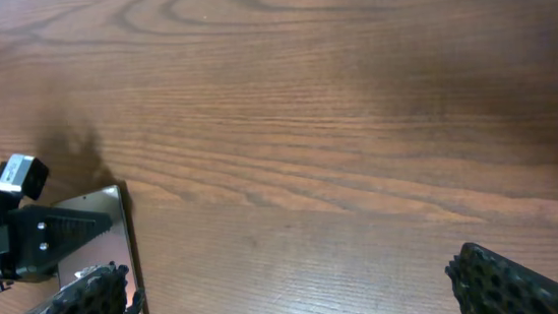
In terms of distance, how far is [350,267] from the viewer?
28.3cm

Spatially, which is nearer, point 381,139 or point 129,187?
point 381,139

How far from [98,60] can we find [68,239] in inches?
10.34

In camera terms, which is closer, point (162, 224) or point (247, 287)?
point (247, 287)

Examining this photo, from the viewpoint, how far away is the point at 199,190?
0.355m

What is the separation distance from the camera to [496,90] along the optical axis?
0.902ft

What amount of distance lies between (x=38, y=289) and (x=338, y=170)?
40.4 cm

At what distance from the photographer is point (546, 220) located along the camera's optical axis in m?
0.243

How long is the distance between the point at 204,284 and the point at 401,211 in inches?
7.98

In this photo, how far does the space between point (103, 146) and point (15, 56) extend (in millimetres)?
285

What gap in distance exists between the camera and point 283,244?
1.014 ft

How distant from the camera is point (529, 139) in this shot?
25.8 centimetres

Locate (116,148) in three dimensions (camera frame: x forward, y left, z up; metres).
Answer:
(0.413, 0.205, 0.010)

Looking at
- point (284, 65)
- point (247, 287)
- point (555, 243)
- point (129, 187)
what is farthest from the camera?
point (129, 187)

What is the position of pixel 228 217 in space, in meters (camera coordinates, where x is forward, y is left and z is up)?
(0.336, 0.052, -0.062)

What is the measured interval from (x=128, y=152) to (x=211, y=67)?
147 mm

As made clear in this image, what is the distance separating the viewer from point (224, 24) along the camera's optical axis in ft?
1.300

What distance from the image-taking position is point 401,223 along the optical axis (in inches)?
10.91

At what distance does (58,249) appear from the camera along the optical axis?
1.042 feet

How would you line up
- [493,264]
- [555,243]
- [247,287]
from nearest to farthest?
[493,264] < [555,243] < [247,287]

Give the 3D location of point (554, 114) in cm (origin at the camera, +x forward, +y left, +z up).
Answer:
(25.6, -21.5, 3.3)

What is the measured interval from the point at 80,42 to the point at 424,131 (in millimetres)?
489

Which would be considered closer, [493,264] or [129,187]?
[493,264]
